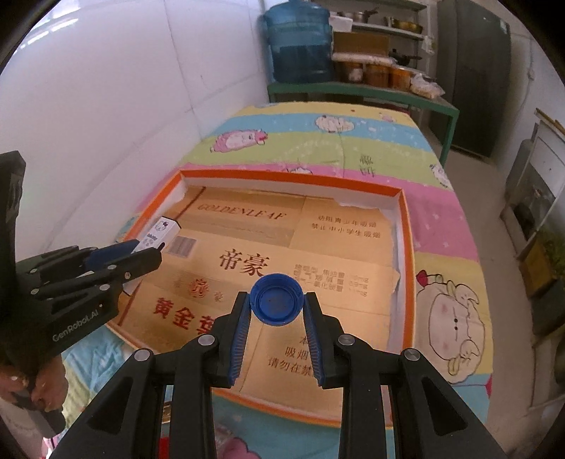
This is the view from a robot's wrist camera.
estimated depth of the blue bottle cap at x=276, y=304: 4.9 inches.
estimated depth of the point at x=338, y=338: 3.0 inches.
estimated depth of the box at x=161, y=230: 6.8 inches.
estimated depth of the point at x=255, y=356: 6.1 inches.
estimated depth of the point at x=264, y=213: 9.8 inches.
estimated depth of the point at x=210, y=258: 8.4 inches.
